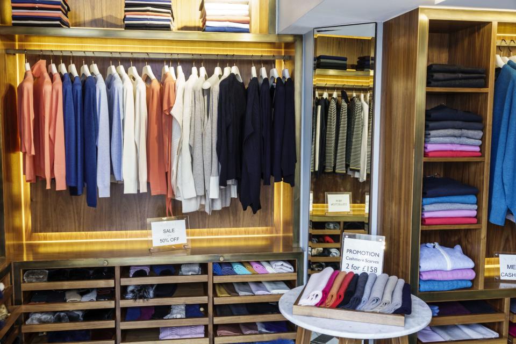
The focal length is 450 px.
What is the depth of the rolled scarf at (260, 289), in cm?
304.5
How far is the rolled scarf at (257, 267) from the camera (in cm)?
303.6
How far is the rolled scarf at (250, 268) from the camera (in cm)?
305.7
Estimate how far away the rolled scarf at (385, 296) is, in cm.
207.1
